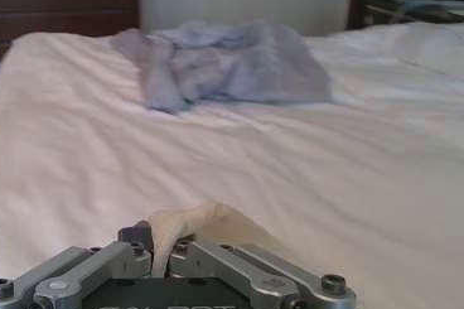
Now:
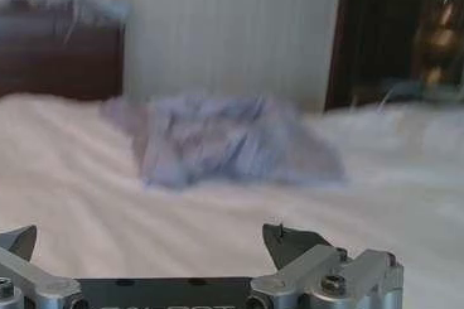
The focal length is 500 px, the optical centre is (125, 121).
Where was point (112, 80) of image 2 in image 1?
[130, 8]
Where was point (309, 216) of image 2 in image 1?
[291, 133]
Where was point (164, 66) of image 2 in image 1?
out of view
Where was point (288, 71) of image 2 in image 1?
out of view
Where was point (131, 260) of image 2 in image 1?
[129, 172]
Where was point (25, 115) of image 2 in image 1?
[43, 51]
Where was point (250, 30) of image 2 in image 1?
out of view
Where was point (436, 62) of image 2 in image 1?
out of view
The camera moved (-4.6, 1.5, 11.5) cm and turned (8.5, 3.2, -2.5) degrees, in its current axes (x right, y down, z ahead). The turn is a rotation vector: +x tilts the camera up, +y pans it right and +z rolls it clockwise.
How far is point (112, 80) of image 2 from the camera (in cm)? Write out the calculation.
In image 1: (130, 8)
Lens distortion: small
Without the rotation = (130, 8) rotated by (-8.5, -3.2, 2.5) degrees = (105, 84)
Disparity in x = 105 − 112 = -7 px, too small to triangulate
Depth ≈ 291.1 cm
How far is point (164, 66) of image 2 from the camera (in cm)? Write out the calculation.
In image 1: out of view, so can't triangulate
Depth ≈ 343.0 cm
